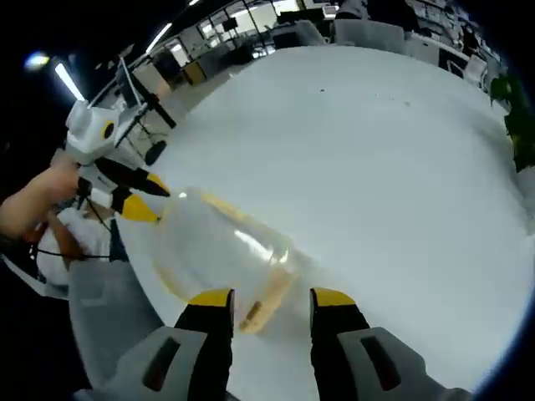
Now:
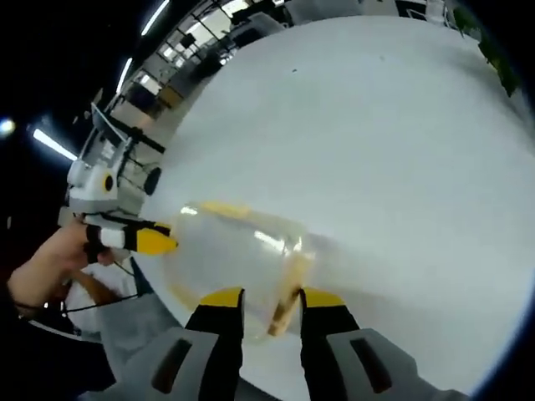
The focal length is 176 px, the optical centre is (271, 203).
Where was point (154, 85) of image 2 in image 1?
[183, 57]
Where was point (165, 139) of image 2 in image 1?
[178, 114]
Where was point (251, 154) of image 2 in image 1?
[258, 157]
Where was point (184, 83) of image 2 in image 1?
[212, 64]
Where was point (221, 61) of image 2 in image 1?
[254, 54]
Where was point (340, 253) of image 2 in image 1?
[317, 273]
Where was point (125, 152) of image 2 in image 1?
[137, 116]
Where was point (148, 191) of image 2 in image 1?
[148, 161]
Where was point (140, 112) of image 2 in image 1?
[161, 78]
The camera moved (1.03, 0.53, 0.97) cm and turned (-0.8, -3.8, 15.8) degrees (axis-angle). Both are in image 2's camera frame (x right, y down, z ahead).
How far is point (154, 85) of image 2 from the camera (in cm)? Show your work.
Same point in image 1: (183, 57)
Lens distortion: too large to triangulate
Depth ≈ 317.6 cm
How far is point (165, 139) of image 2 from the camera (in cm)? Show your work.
Same point in image 1: (178, 114)
Lens distortion: too large to triangulate
Depth ≈ 266.8 cm
